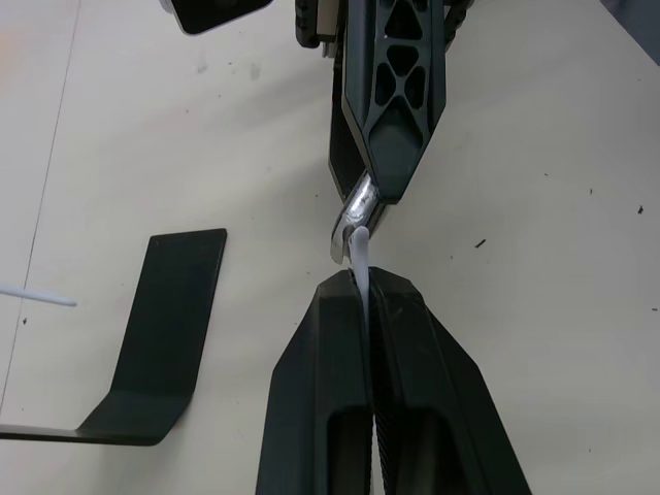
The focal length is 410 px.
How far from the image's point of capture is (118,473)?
0.207 metres

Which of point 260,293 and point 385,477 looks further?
point 260,293

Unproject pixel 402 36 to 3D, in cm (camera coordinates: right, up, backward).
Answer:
(1.9, 5.1, -9.9)

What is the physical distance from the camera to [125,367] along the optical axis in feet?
0.780

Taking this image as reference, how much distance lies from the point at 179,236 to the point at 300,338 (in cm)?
21.5

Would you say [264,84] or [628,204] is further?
[264,84]

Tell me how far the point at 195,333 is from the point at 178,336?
12 millimetres

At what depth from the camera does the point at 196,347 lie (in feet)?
0.731

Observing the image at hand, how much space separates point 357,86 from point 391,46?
0.013 m

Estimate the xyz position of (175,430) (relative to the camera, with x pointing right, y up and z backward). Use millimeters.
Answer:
(-77, -94, -206)

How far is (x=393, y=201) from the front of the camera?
3.89 inches

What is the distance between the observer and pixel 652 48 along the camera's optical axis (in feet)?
0.665

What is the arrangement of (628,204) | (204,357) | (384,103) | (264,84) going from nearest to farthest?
(384,103) < (628,204) < (204,357) < (264,84)

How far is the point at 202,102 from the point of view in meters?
0.323

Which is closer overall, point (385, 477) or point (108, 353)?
point (385, 477)

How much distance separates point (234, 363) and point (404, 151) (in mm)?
155

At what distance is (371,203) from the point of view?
0.319 ft

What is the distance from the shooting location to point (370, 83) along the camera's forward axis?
0.096 m

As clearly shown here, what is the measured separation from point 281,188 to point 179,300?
9.1 centimetres

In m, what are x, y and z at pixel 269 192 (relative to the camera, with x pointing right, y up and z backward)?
(-0.036, 0.033, -0.255)

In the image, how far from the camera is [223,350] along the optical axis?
21.7 centimetres

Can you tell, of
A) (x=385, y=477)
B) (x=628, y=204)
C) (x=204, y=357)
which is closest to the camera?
(x=385, y=477)

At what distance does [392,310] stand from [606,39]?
234mm
